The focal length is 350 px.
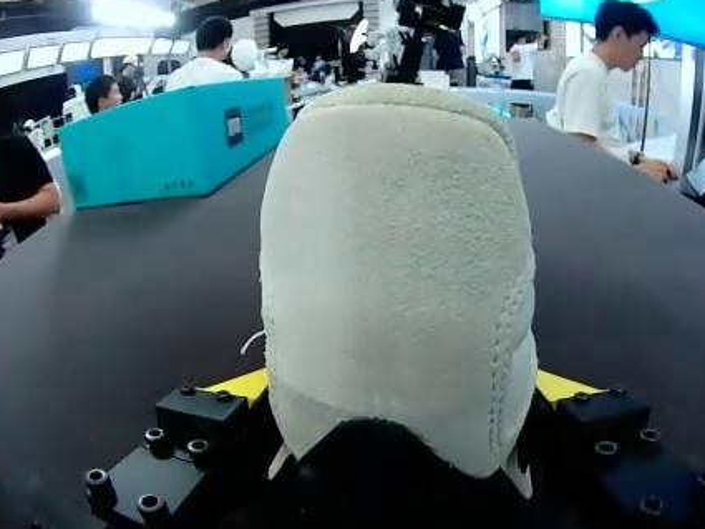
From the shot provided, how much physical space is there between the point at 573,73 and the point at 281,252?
1199 millimetres

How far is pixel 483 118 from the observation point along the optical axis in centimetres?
6.8

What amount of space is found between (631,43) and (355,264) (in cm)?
125.7

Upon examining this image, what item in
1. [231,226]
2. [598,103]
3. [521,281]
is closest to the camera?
[521,281]

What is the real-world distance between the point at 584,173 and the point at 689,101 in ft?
5.296

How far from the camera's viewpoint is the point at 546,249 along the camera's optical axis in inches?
9.40

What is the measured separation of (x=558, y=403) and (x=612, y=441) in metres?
0.022

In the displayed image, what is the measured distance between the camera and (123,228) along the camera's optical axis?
350 millimetres

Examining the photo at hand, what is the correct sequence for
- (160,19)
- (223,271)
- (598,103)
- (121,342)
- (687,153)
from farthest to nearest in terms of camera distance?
(160,19) → (687,153) → (598,103) → (223,271) → (121,342)

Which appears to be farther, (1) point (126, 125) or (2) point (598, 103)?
(2) point (598, 103)

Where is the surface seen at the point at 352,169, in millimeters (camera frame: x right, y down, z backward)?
(0, -19, -70)

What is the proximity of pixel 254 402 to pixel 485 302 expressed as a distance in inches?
2.65

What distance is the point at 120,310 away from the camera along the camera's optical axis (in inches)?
8.36

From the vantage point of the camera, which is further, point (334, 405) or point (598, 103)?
point (598, 103)

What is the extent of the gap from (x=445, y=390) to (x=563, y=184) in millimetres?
395

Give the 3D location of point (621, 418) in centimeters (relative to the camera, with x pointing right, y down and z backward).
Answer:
(6.3, 4.0, -6.1)

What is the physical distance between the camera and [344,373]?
0.235ft

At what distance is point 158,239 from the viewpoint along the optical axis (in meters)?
0.311

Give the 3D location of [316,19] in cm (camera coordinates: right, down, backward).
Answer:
(-81.6, -431.5, -513.6)

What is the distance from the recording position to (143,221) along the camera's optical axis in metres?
0.363

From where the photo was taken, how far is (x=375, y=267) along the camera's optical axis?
69mm

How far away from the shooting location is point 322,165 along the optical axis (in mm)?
72

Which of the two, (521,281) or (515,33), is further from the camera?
(515,33)
